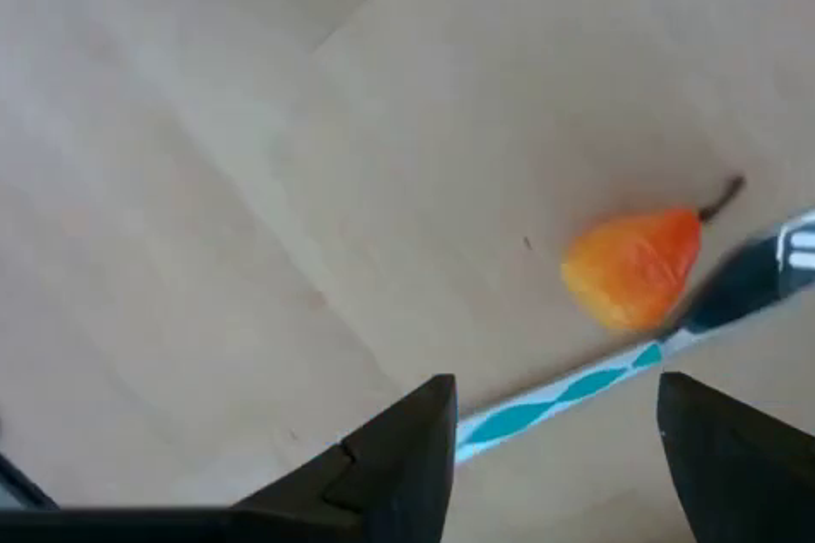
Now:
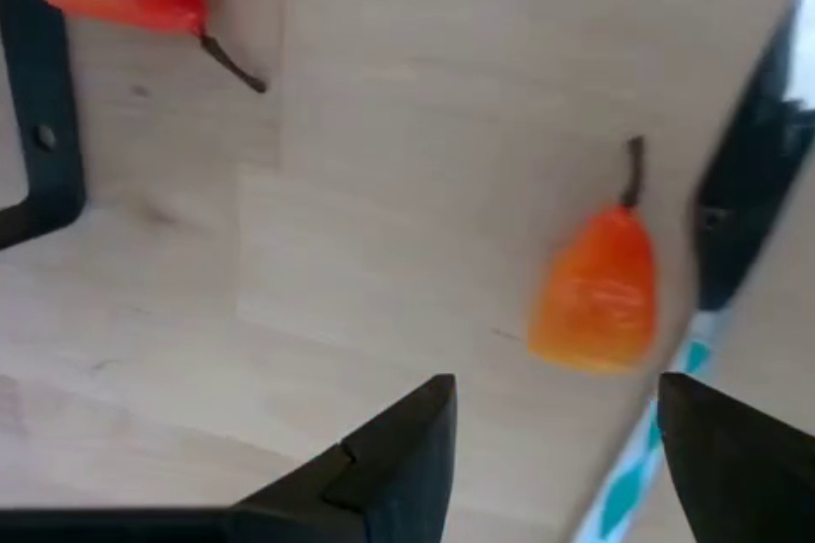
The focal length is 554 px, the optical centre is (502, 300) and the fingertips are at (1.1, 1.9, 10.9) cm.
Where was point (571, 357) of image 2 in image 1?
[597, 294]
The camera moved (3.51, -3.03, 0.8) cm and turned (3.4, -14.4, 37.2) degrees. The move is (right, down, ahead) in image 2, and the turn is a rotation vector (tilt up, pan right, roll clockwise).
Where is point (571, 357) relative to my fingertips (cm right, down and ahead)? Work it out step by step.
Same point in image 1: (597, 294)
Lens distortion: small
With the camera's turn undone = (597, 294) rotated by (-3.4, 14.4, -37.2) degrees = (725, 219)
Parallax in x = 725 - 571 = 154 px
Pixels from centre = 725 - 502 = 223 px
Depth = (focal length * move right - pixels from centre * move ahead) / parallax = (554 * 3.51 - 223 * 0.8) / 154 = (1944.54 - 178.4) / 154 = 1766.14 / 154 = 11.5 cm
Right of the camera = (x - centre x) * depth / focal length = (571 - 502) * 11.5 / 554 = 1.4 cm
Down from the camera = (y - centre y) * depth / focal length = (357 - 300) * 11.5 / 554 = 1.2 cm
Offset = (right, down, depth) - fingertips = (1.4, 1.2, 11.5) - (1.1, 1.9, 10.9) = (0.3, -0.7, 0.6) cm
Between the fingers? maybe
